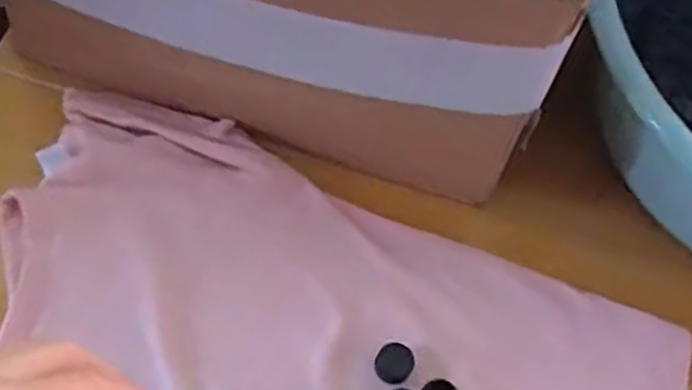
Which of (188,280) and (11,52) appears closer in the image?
(188,280)

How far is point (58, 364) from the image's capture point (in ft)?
0.857

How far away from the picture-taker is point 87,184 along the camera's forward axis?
0.371m

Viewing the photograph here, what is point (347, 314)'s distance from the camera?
0.359m

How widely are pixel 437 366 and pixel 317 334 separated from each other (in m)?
0.057

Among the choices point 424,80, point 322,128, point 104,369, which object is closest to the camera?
point 104,369

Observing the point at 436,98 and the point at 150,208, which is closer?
the point at 436,98

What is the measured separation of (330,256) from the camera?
37.2cm

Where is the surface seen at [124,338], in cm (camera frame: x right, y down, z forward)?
(-10.0, 6.5, 34.1)

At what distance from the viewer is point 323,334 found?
35.4 cm

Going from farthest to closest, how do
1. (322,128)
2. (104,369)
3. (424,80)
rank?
(322,128) > (424,80) > (104,369)

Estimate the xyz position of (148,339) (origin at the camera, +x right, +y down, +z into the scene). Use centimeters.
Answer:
(-8.9, 6.5, 34.1)

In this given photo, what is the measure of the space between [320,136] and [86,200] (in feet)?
0.405

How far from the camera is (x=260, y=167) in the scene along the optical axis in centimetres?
38.5

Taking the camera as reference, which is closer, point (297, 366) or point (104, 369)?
point (104, 369)

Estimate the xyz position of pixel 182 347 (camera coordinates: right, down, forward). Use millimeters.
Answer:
(-74, 69, 342)

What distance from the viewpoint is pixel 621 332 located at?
369 millimetres

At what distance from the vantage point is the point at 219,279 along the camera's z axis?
36.0cm

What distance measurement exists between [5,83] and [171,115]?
0.302 ft

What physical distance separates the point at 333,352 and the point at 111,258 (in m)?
0.114

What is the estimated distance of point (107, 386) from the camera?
26.9 cm

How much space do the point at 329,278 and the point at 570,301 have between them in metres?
0.117
